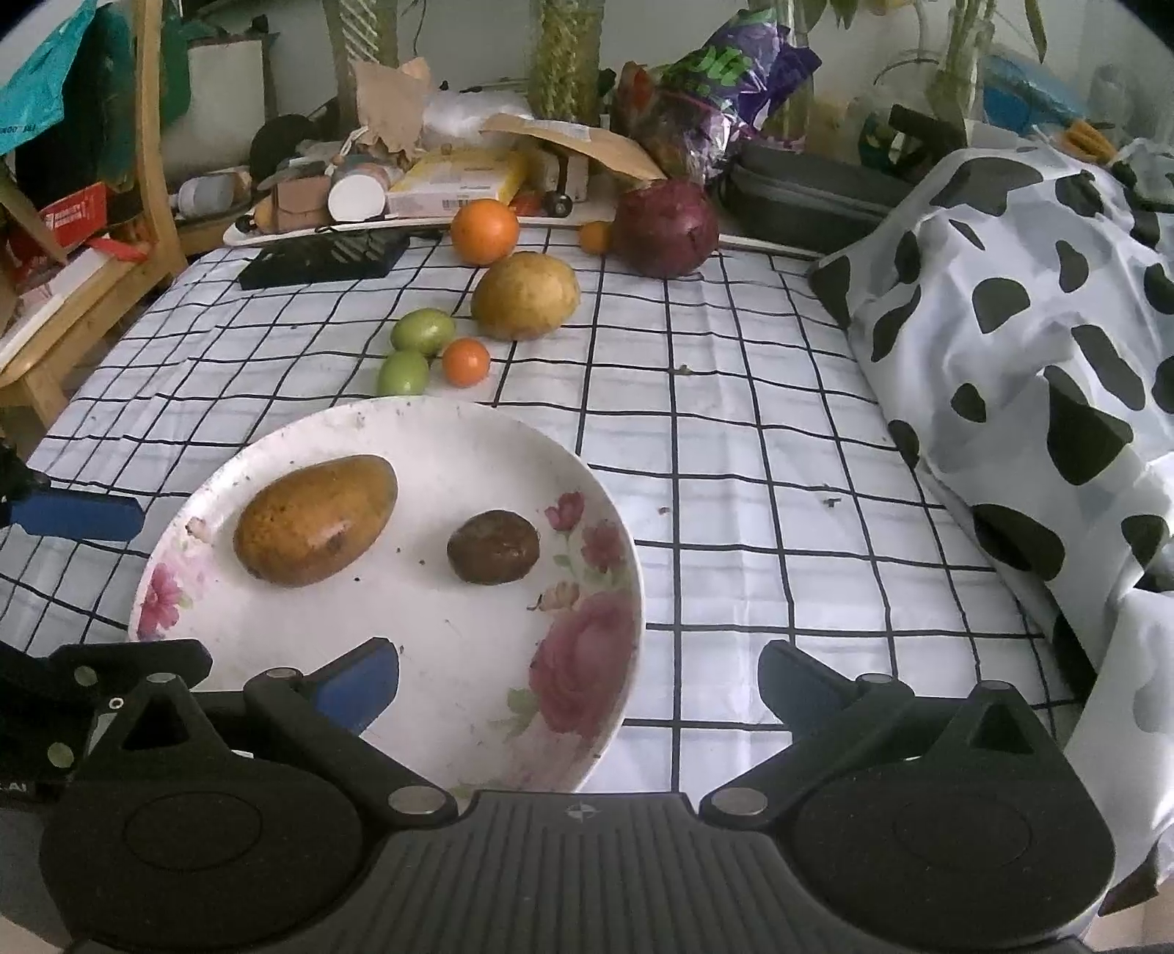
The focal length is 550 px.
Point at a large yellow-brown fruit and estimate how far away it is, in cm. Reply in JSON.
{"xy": [527, 293], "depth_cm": 28.6}
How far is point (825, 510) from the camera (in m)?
0.245
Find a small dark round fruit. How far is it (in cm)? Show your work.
Location: (495, 548)
Endpoints: (448, 555), (539, 539)
Apparent span = sqrt((539 - 448)**2 + (555 - 539)**2) = 92 px
Real span ~ 3.5 cm
Depth = focal length * real span / apparent span = 550 * 3.5 / 92 = 20.9 cm
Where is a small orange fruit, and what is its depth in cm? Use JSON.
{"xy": [486, 227], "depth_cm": 35.4}
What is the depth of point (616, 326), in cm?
33.4
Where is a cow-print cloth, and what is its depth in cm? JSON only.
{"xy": [1004, 312], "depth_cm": 25.8}
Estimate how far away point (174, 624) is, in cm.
17.9
